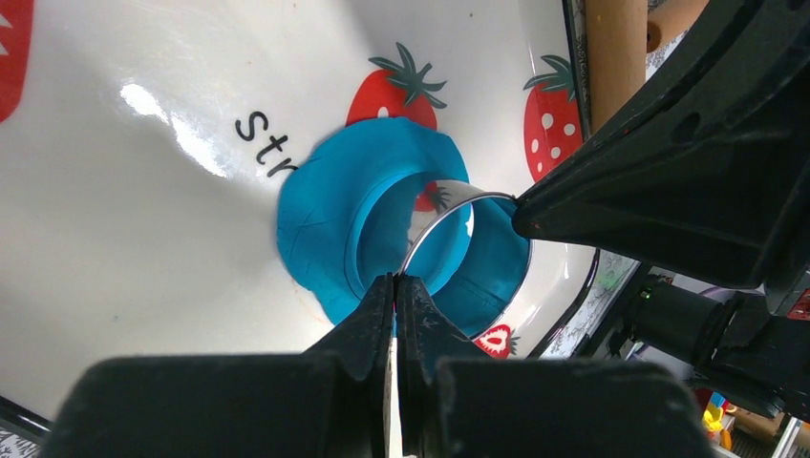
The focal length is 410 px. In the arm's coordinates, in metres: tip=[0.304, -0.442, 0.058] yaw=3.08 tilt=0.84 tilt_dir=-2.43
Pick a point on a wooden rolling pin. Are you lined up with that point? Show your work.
Wooden rolling pin: at (628, 26)
Where the gripper would land if lowered straight down: (352, 258)
Offset right in the picture ≈ 0.169 m
Offset up in the picture ≈ 0.103 m
Picture right, in the arm's axes = (cos(yaw), sin(yaw)) = (cos(3.08), sin(3.08)) = (-0.998, 0.062)
Picture up, in the arm's axes = (-sin(yaw), cos(yaw)) = (-0.062, -0.998)
Move = offset right * picture right + offset up * picture up = 0.169 * (-0.998, 0.062) + 0.103 * (-0.062, -0.998) = (-0.175, -0.092) m
Target = tip + move = (0.304, -0.442) + (-0.175, -0.092) = (0.129, -0.534) m
Distance to move = sqrt((-0.175)^2 + (-0.092)^2) = 0.198 m
Lined up (within 0.02 m)? 0.198 >= 0.02, so no
